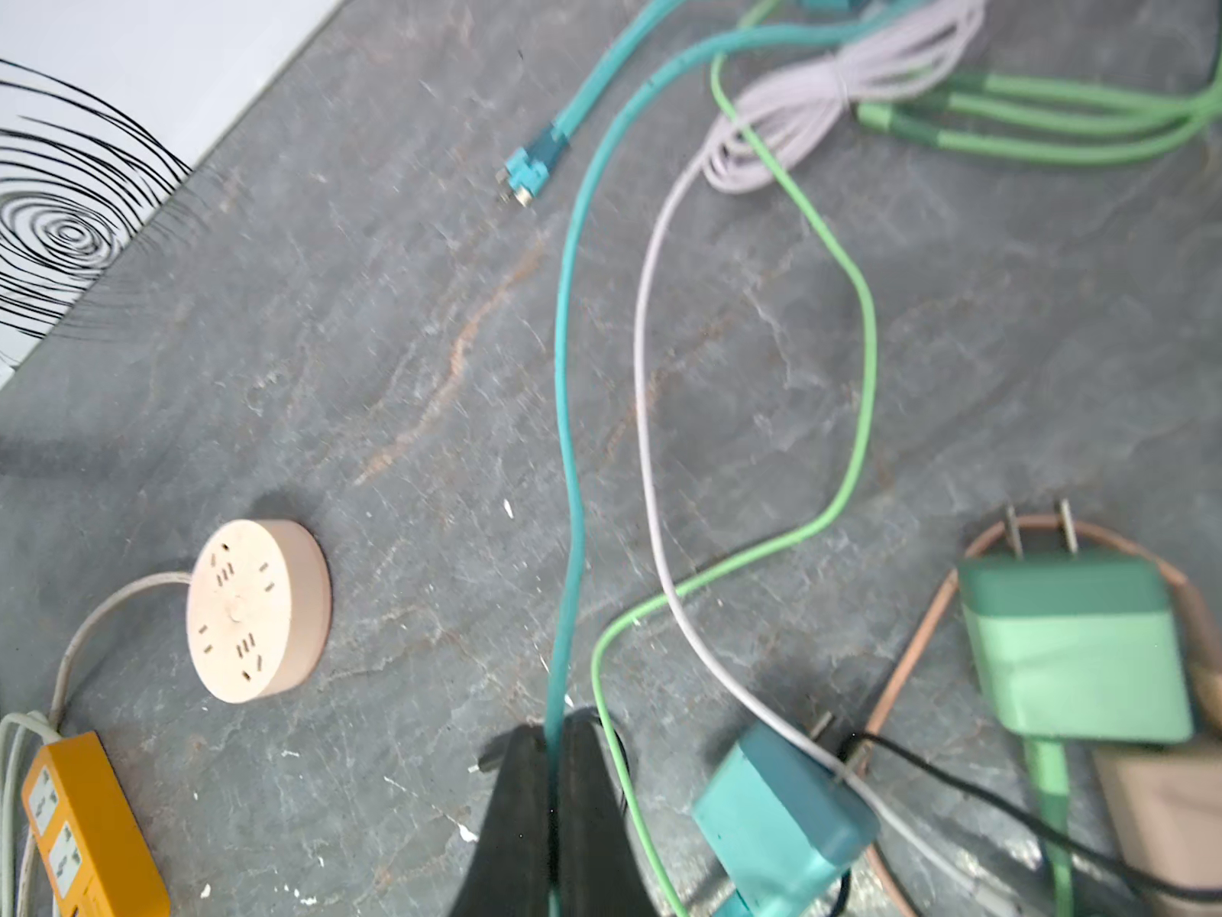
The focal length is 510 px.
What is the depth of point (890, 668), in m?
0.184
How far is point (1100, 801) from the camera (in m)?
0.156
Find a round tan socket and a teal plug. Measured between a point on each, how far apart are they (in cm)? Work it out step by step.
Round tan socket: at (262, 581), depth: about 30.1 cm
Teal plug: at (787, 826), depth: about 16.6 cm
Gap across the image: about 24.9 cm
Depth gap = 30.1 - 16.6 = 13.5 cm
Distance = sqrt(gap across the image^2 + depth gap^2) = sqrt(24.9^2 + 13.5^2) = 28.3 cm
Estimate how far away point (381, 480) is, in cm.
30.6
